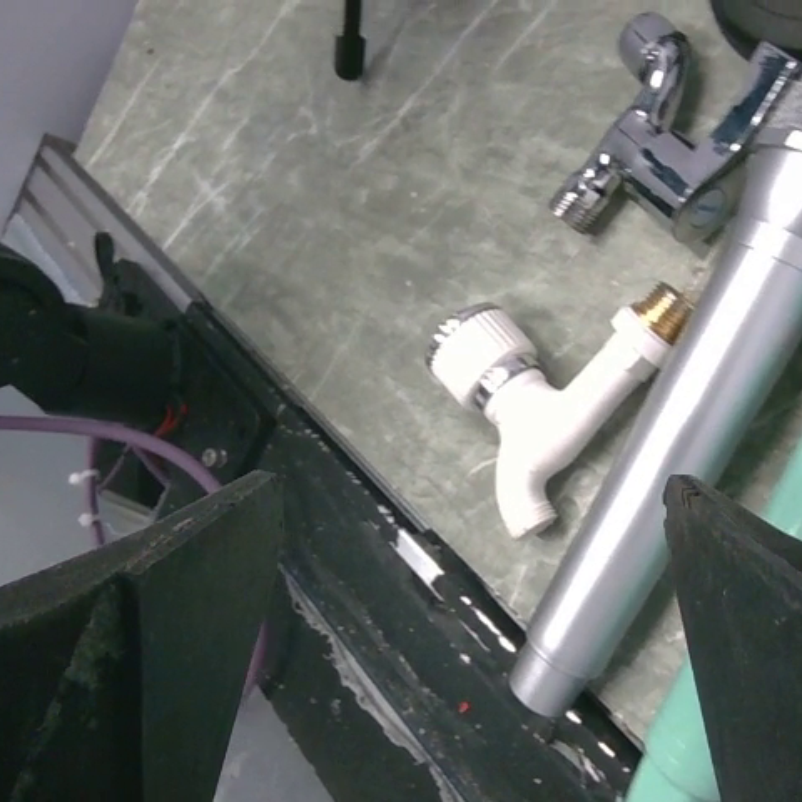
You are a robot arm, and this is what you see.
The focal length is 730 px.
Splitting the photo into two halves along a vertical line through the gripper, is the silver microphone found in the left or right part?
Right.
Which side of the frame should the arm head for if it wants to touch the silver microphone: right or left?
Right.
